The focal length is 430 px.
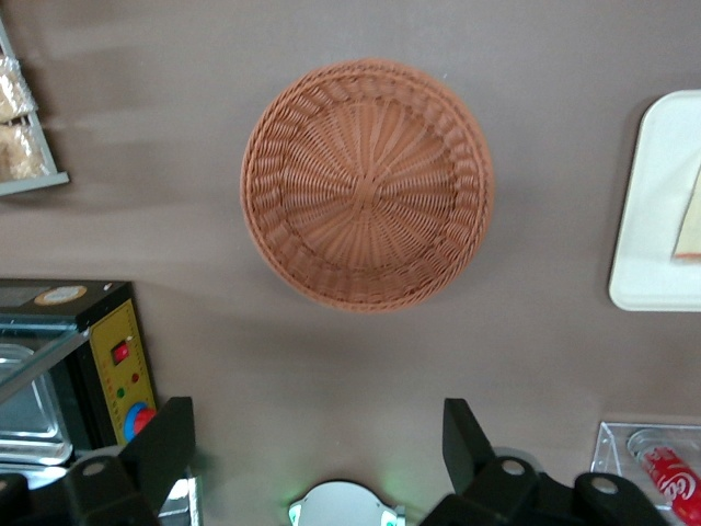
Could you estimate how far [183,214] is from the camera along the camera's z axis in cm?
58.4

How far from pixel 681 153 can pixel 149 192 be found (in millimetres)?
666

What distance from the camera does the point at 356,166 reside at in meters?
0.523

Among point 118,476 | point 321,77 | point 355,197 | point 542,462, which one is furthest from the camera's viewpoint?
point 542,462

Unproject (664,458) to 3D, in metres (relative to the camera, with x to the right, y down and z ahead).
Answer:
(0.419, 0.256, 0.570)

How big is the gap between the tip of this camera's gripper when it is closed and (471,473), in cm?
6.6

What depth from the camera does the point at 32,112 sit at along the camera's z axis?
52.0cm

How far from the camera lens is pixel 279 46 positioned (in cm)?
49.7

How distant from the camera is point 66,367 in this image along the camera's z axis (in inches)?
20.12

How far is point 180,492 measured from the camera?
0.715 meters

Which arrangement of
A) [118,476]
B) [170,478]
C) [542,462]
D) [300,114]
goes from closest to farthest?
1. [118,476]
2. [170,478]
3. [300,114]
4. [542,462]

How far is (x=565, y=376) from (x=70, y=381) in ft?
2.163

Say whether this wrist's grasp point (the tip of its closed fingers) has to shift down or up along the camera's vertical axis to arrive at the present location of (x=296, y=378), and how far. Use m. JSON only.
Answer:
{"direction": "down", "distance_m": 0.118}

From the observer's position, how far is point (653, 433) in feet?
2.016

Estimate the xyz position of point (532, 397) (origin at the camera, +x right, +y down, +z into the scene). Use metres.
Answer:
(0.266, 0.190, 0.626)

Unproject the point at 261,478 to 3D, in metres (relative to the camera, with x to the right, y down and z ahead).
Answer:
(-0.161, 0.367, 0.740)

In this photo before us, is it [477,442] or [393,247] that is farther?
[393,247]

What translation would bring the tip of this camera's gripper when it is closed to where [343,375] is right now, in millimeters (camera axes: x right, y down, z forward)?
(-3, 110, 484)

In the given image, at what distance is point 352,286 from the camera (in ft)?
1.839

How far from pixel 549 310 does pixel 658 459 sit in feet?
0.820

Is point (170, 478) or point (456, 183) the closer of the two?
point (170, 478)

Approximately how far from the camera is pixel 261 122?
47.6 centimetres

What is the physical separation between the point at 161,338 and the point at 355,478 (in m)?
0.394

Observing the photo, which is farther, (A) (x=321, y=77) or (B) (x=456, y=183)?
(B) (x=456, y=183)

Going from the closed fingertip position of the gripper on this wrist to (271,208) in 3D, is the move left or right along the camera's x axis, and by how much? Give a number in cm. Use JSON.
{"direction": "left", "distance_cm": 9.2}

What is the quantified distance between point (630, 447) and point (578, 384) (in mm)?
129

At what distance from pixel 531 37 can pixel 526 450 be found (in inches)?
22.79
